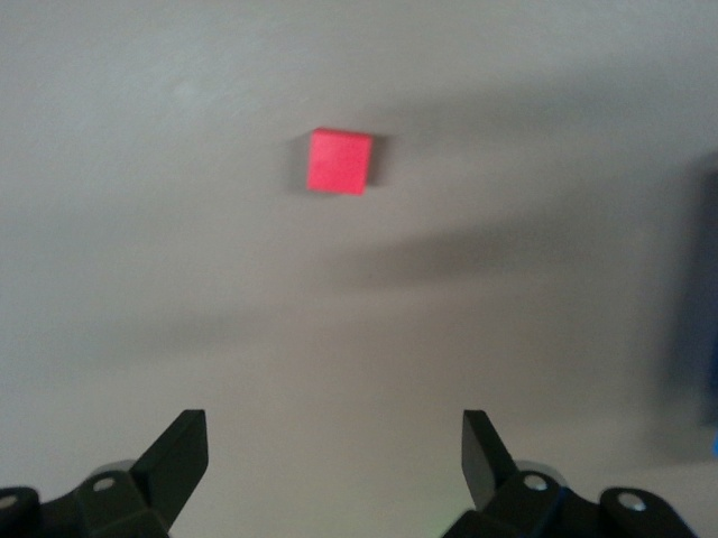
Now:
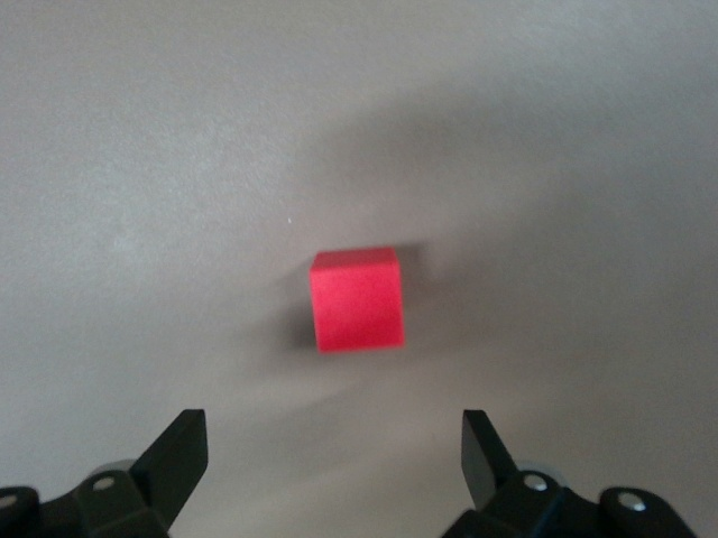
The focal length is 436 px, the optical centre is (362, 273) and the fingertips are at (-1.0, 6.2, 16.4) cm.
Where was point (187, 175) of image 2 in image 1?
[239, 51]
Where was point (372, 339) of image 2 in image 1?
[344, 185]
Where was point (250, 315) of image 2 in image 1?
[263, 161]
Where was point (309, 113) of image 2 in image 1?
[333, 26]
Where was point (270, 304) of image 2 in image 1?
[278, 156]
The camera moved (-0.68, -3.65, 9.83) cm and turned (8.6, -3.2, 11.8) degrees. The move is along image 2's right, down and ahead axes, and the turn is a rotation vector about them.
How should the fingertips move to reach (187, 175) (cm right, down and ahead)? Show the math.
In image 1: (239, 51)
Lens distortion: small
With the camera's turn undone = (239, 51) rotated by (-8.6, 3.2, -11.8) degrees = (238, 155)
Disparity in x = 238 - 187 = 51 px
Pixels from centre = 238 - 362 = -124 px
Depth = (focal length * move right - pixels from centre * move ahead) / disparity = (436 * (-0.68) - (-124) * 9.83) / 51 = (-296.48 - (-1218.92)) / 51 = 922.44 / 51 = 18.1 cm
Right of the camera = (x - centre x) * depth / focal length = (187 - 362) * 18.1 / 436 = -7.3 cm
Down from the camera = (y - centre y) * depth / focal length = (175 - 273) * 18.1 / 436 = -4.1 cm
From the fingertips = (right, down, depth) - fingertips = (-7.3, -4.1, 18.1) - (-1.0, 6.2, 16.4) = (-6.3, -10.3, 1.7) cm
Is that point where the fingertips would close? no
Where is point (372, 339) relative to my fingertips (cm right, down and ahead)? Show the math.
In image 1: (344, 185)
Lens distortion: small
With the camera's turn undone = (344, 185) rotated by (-8.6, 3.2, -11.8) degrees = (358, 254)
Disparity in y = 254 - 339 = -85 px
Pixels from centre = 254 - 273 = -19 px
Depth = (focal length * move down - pixels from centre * move ahead) / disparity = (436 * (-3.65) - (-19) * 9.83) / (-85) = (-1591.4 - (-186.77)) / (-85) = -1404.63 / (-85) = 16.5 cm
Right of the camera = (x - centre x) * depth / focal length = (372 - 362) * 16.5 / 436 = 0.4 cm
Down from the camera = (y - centre y) * depth / focal length = (339 - 273) * 16.5 / 436 = 2.5 cm
From the fingertips = (right, down, depth) - fingertips = (0.4, 2.5, 16.5) - (-1.0, 6.2, 16.4) = (1.4, -3.7, 0.1) cm
Is that point where the fingertips would close? no
